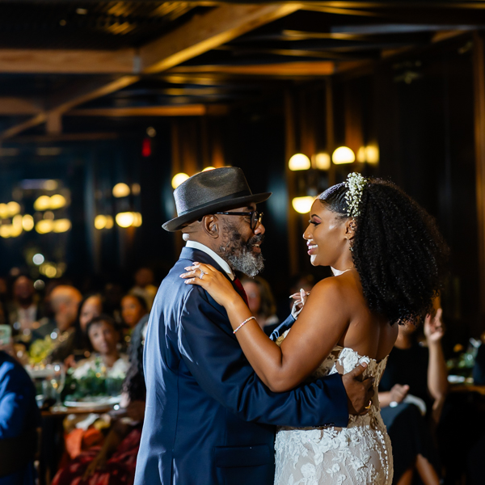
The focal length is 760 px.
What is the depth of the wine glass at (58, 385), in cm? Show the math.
Endpoints: (60, 362), (56, 403)
Physical size ≈ 26.4 cm
Apparent size = sqrt((60 - 56)^2 + (403 - 362)^2) = 41 px
Depth = focal length * physical size / apparent size = 760 * 26.4 / 41 = 489.4 cm
